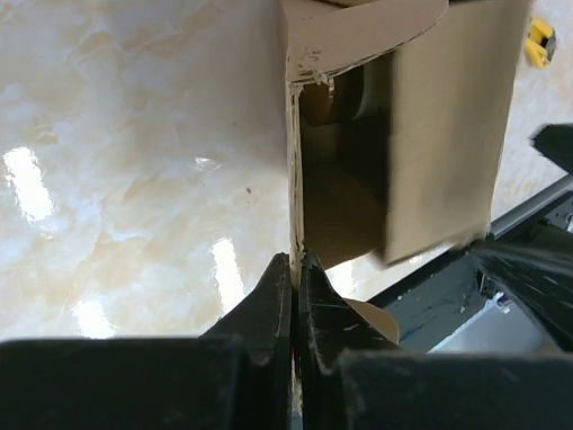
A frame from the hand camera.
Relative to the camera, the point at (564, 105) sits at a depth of 18.0 inches.
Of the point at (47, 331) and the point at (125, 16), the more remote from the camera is the point at (47, 331).
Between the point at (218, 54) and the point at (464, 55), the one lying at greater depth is the point at (218, 54).
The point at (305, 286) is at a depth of 4.3 inches.
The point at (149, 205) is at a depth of 8.9 inches.
